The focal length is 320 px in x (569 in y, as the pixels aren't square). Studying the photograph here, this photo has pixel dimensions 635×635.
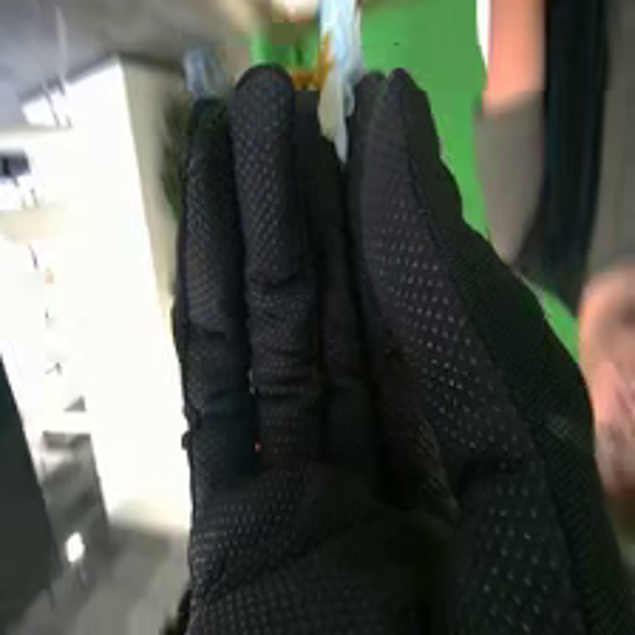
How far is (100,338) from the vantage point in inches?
125.39

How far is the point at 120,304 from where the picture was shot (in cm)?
308.6

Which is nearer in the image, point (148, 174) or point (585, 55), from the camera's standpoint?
point (585, 55)

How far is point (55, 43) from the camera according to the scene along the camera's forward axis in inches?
88.39

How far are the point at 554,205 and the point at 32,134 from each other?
8.628 feet

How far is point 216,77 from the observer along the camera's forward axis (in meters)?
3.10

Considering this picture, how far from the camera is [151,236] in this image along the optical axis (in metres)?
2.99

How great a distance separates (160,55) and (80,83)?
0.71 metres

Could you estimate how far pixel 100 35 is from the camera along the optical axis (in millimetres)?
2320

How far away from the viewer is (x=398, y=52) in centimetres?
111.5

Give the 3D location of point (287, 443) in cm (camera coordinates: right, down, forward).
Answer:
(-1.0, 2.1, 9.3)

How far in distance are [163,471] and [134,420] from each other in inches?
16.17

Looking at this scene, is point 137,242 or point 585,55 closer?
point 585,55

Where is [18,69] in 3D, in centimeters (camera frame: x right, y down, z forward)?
(-227.2, -104.0, 239.7)

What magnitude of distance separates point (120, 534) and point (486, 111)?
4.17 m

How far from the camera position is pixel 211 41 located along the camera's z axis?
2.87 m

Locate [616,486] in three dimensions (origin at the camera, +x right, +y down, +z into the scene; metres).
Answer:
(0.530, 0.172, 0.570)

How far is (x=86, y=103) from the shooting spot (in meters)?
2.83

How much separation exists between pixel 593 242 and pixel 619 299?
0.07 metres

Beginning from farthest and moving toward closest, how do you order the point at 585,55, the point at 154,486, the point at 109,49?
the point at 154,486 → the point at 109,49 → the point at 585,55

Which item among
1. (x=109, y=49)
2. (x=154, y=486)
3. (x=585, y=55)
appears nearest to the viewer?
(x=585, y=55)

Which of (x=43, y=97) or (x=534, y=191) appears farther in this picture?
(x=43, y=97)

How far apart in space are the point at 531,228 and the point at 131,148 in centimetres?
312.7
